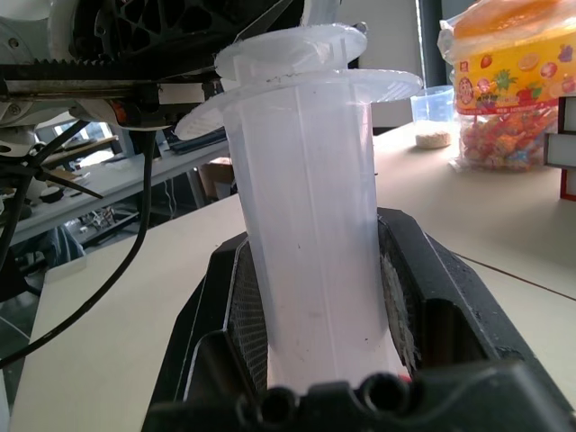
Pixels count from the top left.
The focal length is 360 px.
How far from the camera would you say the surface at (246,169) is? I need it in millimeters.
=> 78 millimeters
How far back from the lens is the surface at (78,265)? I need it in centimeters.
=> 47.8 centimeters
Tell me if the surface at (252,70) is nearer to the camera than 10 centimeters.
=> Yes
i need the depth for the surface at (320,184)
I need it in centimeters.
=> 7.4 centimeters
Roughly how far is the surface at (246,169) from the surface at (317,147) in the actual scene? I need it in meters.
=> 0.016 meters
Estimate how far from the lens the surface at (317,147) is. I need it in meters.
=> 0.073 meters
